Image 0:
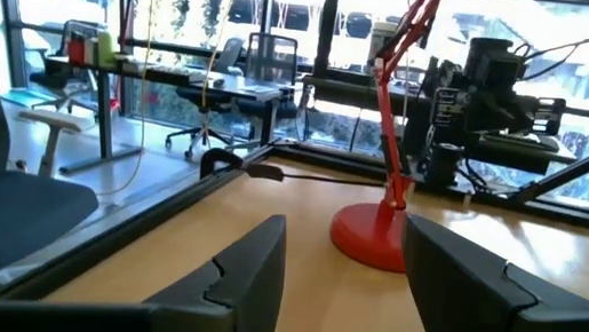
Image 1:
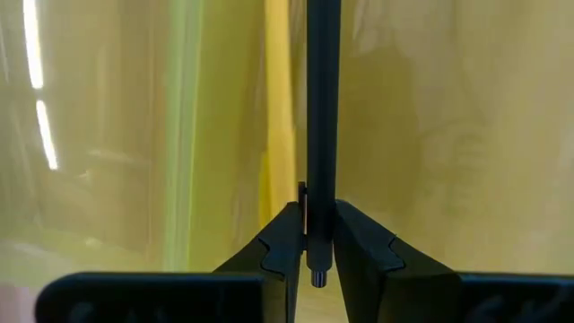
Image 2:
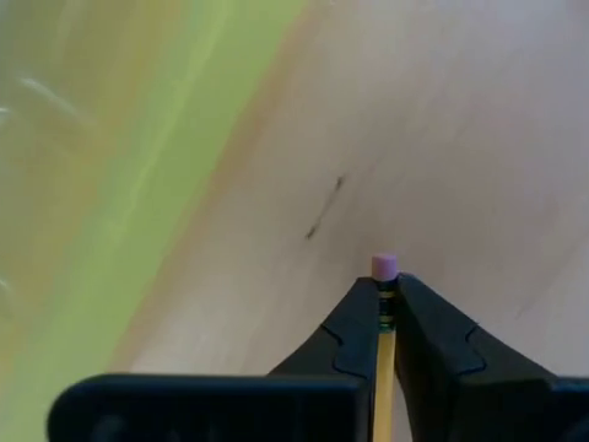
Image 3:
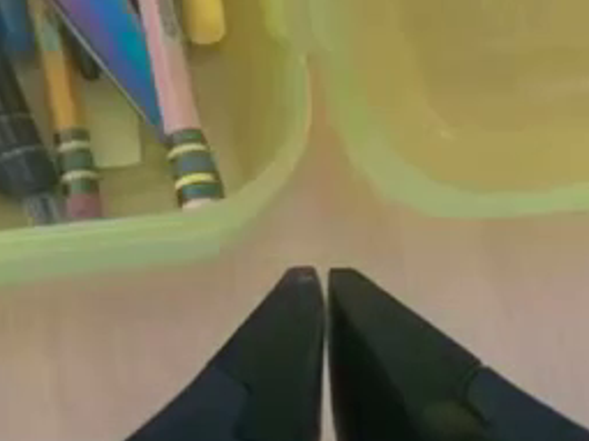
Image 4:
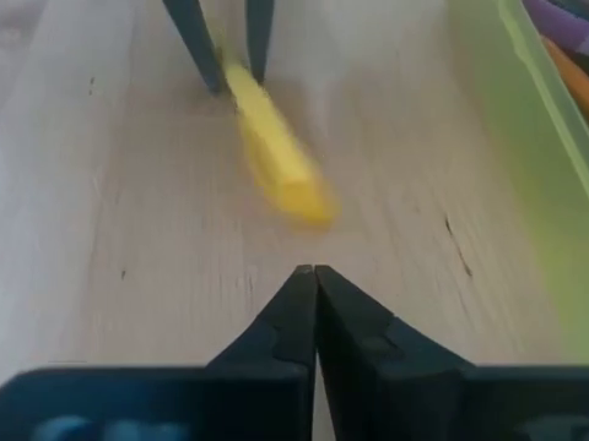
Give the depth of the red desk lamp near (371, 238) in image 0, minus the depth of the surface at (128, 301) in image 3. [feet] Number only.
1
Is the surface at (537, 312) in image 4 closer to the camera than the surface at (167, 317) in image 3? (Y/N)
Y
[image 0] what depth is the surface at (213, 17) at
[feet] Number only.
10
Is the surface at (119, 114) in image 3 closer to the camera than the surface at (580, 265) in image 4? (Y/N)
N
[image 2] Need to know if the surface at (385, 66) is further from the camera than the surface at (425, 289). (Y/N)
Y
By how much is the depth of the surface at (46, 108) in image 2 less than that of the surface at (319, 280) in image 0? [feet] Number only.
1
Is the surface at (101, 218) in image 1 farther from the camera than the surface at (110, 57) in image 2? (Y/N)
Y
